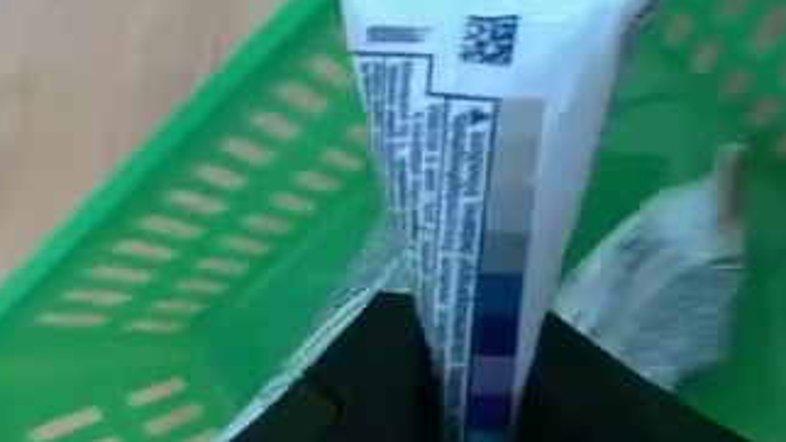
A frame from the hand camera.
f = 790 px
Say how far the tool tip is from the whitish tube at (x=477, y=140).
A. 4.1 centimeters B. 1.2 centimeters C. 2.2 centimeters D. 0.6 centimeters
A. 4.1 centimeters
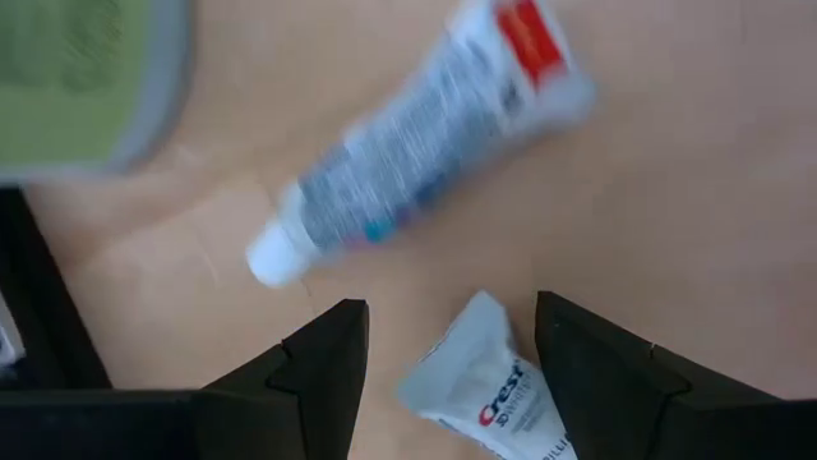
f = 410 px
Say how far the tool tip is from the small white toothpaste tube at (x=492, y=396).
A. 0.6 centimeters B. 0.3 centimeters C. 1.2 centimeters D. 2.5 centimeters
D. 2.5 centimeters
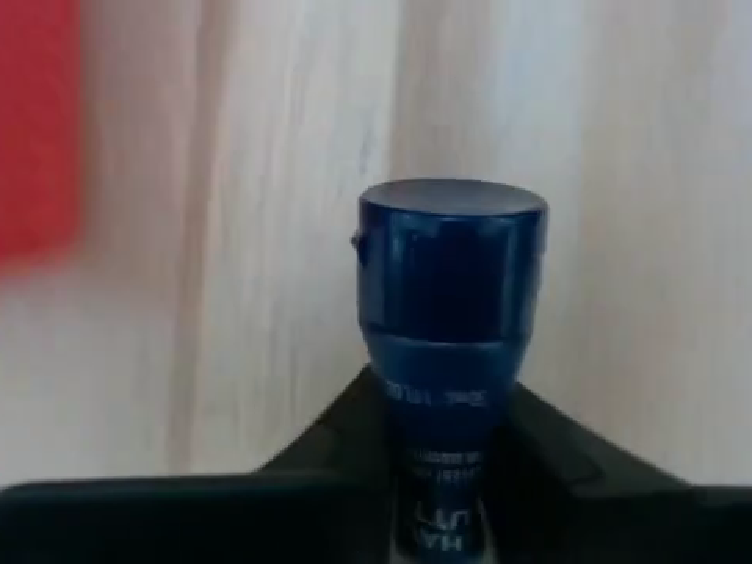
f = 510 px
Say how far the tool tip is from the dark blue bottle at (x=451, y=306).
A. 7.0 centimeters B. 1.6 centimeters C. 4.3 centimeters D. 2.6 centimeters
C. 4.3 centimeters
